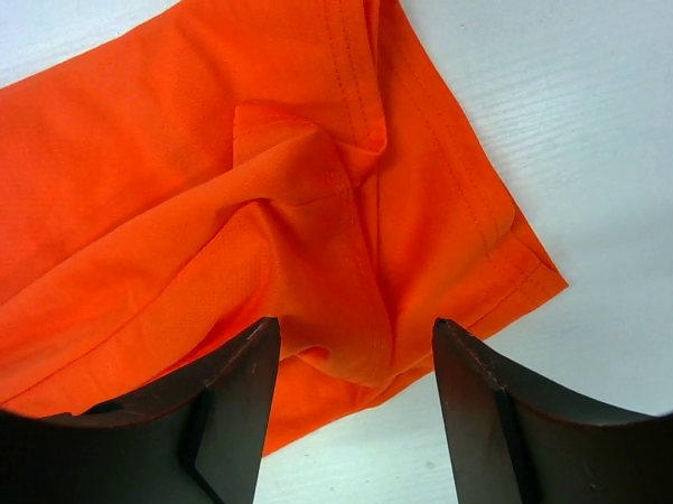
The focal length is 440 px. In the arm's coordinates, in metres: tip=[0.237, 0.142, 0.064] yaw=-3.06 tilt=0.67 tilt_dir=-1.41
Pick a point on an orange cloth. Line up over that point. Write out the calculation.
Orange cloth: pixel (244, 161)
Where the gripper would land: (363, 292)
Offset right in the image: about -0.051 m
Offset up in the image: about 0.058 m
Image right, in the arm's axes = (cos(yaw), sin(yaw)) = (cos(-3.06), sin(-3.06)) = (-0.997, -0.082)
Image up, in the arm's axes = (-sin(yaw), cos(yaw)) = (0.082, -0.997)
Move = offset right * image right + offset up * image up = -0.051 * (-0.997, -0.082) + 0.058 * (0.082, -0.997) = (0.056, -0.054) m
Goal = tip + move = (0.237, 0.142) + (0.056, -0.054) = (0.293, 0.088) m
Distance to move = sqrt(0.056^2 + (-0.054)^2) = 0.078 m
Lined up to begin with (within 0.02 m)? 0.078 >= 0.02, so no
